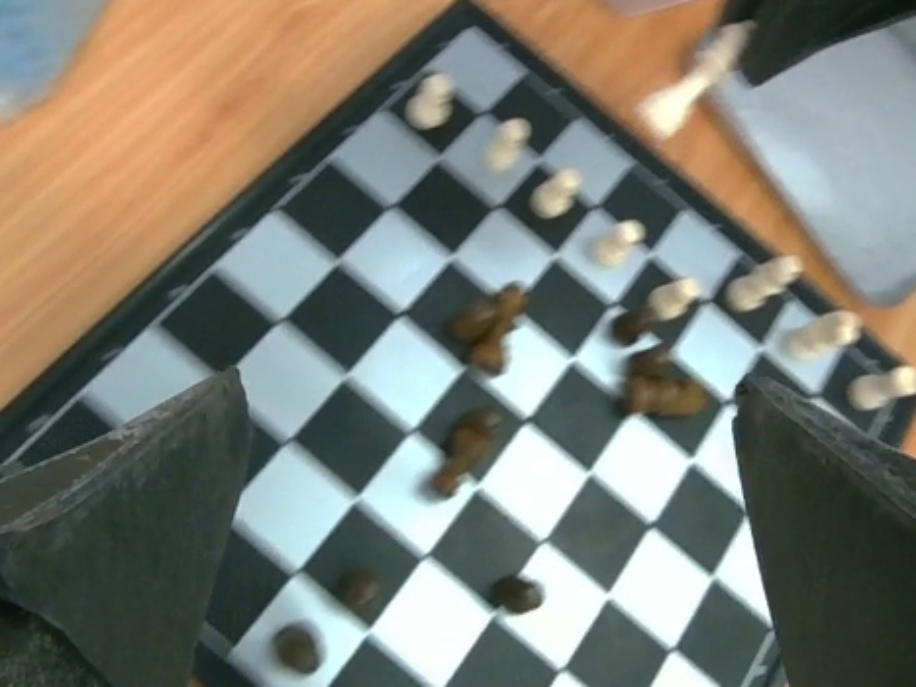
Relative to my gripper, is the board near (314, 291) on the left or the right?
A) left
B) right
A)
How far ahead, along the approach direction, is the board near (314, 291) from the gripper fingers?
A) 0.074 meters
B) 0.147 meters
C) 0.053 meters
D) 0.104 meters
B)
